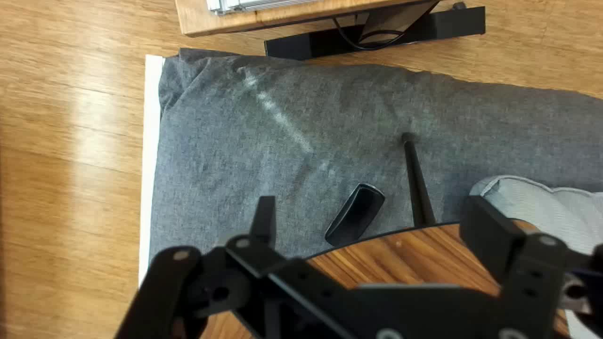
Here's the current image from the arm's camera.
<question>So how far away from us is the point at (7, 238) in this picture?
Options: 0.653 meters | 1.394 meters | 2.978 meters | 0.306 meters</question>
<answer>1.394 meters</answer>
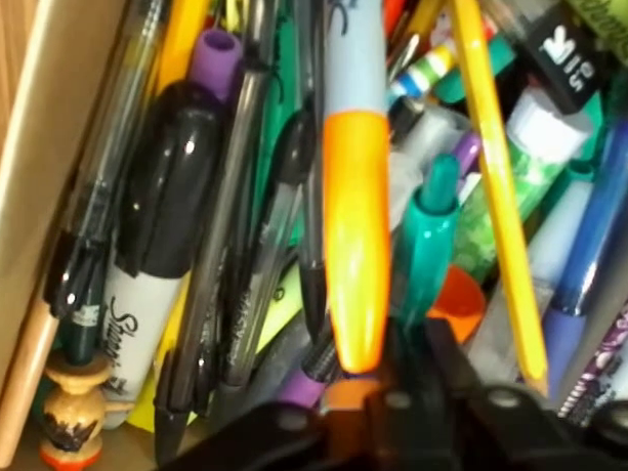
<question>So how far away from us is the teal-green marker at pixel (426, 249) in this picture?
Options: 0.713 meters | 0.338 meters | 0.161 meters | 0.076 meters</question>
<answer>0.161 meters</answer>
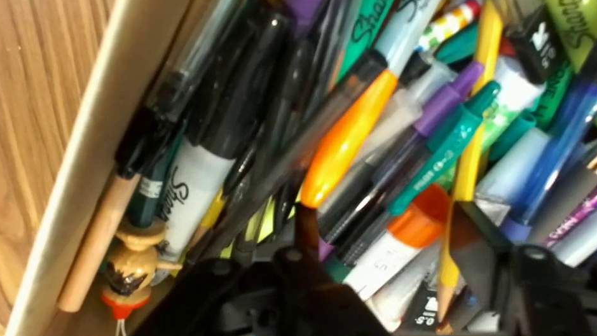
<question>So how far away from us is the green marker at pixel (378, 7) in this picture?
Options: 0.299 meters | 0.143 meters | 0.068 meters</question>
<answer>0.143 meters</answer>
